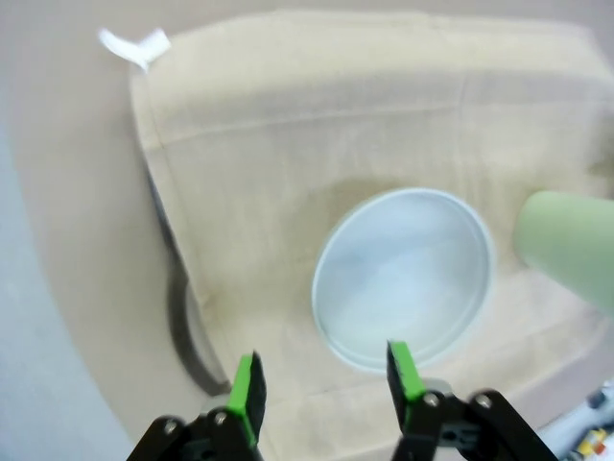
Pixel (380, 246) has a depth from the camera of 0.232m.
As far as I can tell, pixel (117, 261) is 0.216m from the camera.
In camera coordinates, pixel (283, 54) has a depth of 0.202m.
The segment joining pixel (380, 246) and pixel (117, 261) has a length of 0.181m.
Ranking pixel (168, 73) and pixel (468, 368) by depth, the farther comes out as pixel (468, 368).
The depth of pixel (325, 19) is 0.202m.
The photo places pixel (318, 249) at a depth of 0.238m.
